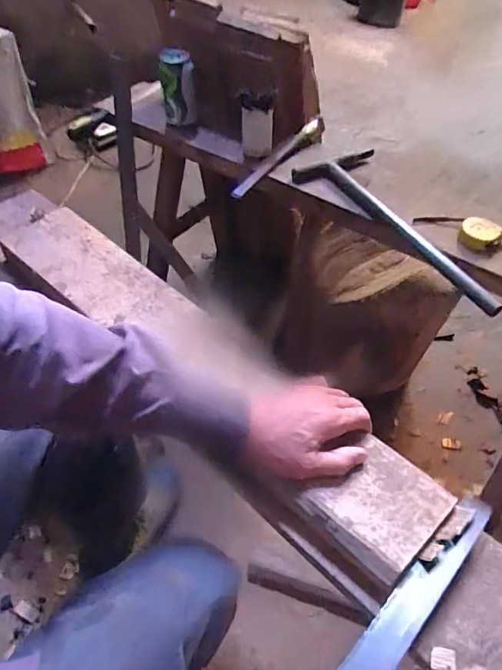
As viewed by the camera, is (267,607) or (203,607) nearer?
(203,607)

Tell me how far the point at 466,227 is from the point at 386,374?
0.43 m

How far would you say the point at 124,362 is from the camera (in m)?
0.37

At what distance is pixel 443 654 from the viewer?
1.141 feet

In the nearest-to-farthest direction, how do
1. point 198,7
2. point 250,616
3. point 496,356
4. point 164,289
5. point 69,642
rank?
point 69,642 → point 164,289 → point 250,616 → point 198,7 → point 496,356

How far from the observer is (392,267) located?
0.97 metres

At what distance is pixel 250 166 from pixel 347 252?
0.847 feet

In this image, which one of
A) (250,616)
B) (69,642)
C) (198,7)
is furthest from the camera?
(198,7)

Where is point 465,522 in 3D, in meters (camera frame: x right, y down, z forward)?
(0.194, 0.171, 0.396)

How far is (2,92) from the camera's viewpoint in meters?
1.53

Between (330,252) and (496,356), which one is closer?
(330,252)

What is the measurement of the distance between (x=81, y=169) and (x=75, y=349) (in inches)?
61.56

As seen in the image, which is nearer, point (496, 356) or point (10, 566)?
point (10, 566)

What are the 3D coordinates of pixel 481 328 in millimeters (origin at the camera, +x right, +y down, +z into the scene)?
(641, -8, 1261)

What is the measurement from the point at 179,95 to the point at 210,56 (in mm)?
101

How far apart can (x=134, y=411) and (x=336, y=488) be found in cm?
19.6

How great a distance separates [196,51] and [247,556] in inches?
38.48

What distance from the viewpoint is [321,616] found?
0.77 metres

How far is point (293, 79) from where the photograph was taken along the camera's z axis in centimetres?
90.9

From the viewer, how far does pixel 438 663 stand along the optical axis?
1.126 ft

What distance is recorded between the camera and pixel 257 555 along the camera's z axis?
2.653 feet

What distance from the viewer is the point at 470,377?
1.14 m

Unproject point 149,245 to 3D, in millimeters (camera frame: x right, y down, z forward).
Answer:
(-233, -199, 1105)
